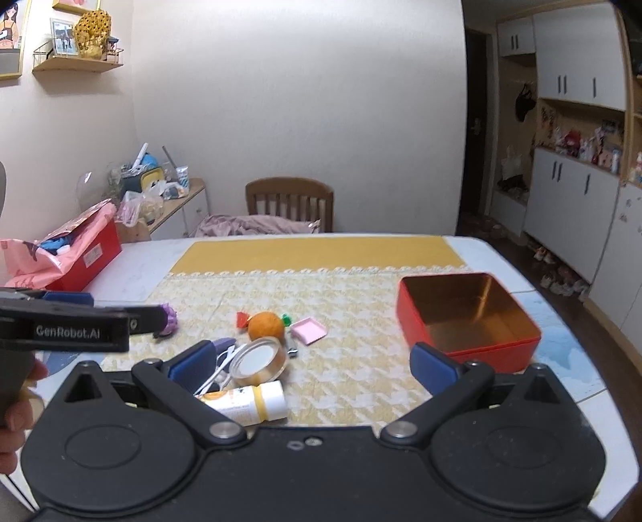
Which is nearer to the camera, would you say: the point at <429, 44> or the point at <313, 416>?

The point at <313, 416>

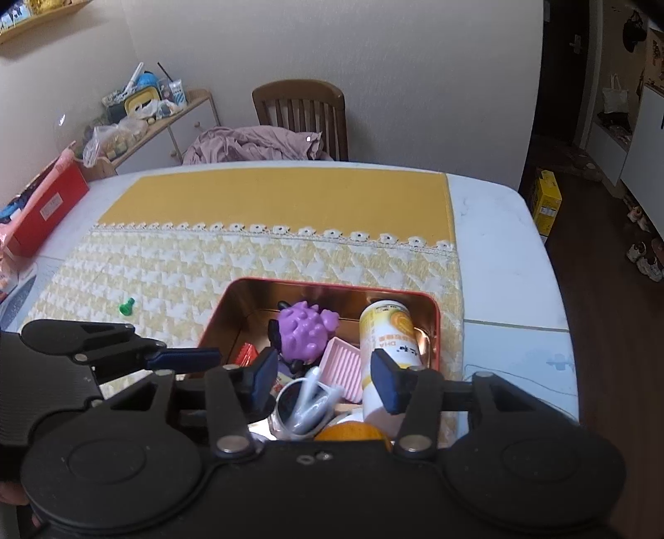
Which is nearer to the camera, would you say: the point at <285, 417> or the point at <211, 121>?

The point at <285, 417>

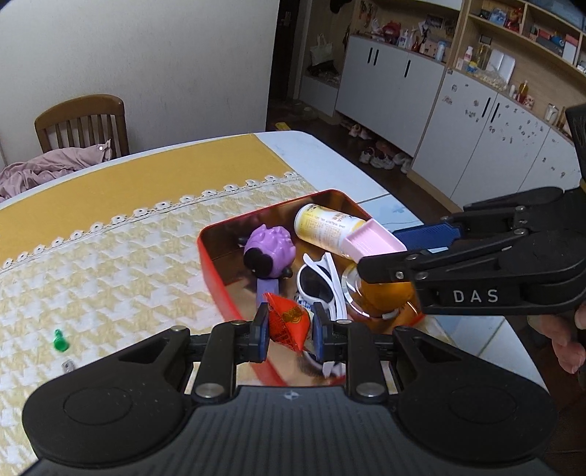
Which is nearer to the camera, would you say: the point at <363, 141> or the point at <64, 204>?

The point at <64, 204>

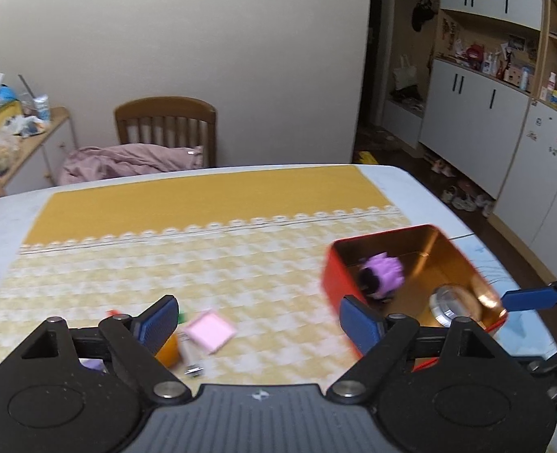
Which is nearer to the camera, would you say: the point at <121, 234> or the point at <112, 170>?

The point at <121, 234>

